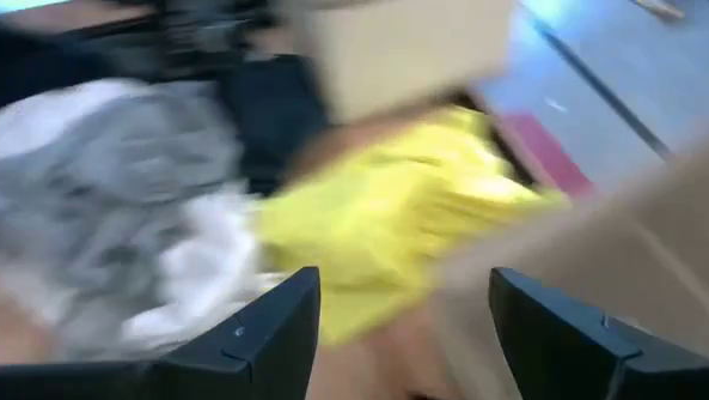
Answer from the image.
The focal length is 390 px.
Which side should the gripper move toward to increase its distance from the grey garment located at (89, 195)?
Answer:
right
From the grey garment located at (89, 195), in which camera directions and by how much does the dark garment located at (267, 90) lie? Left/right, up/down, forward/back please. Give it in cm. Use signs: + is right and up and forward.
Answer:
[16.8, 13.5, 7.6]
